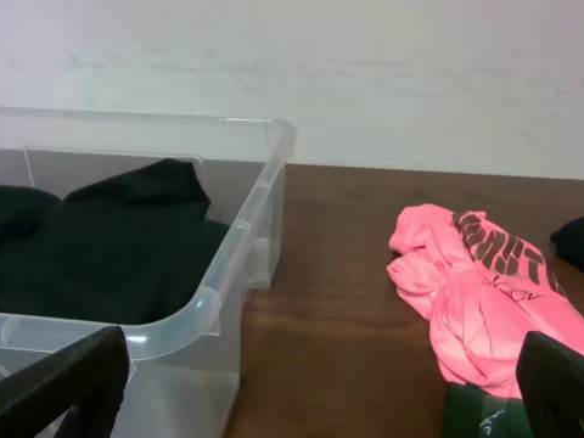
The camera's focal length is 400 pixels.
### If the camera pans steadily, which direction, left or right, makes the pink garment at 473,278 drop out of view soonest?
Left.

### Measured horizontally, which side edge of the photo is a longer distance from the container at 49,150: right or left?
Right.

### Were the pink garment at 473,278 exchanged with an item placed at the very middle of the picture, in which direction, right or left, would the pink garment at 473,278 be carried?
Left.

